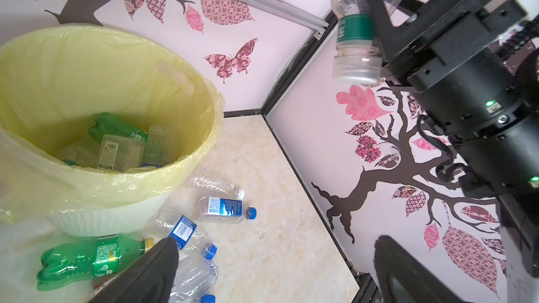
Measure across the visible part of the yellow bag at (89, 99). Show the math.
Real size ≈ 26.2 cm
Edges: (79, 25), (105, 208)
Apparent size = sqrt((105 - 79)^2 + (208 - 25)^2) = 185 px
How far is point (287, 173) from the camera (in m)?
0.821
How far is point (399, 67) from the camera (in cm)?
16.7
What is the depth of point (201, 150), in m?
0.314
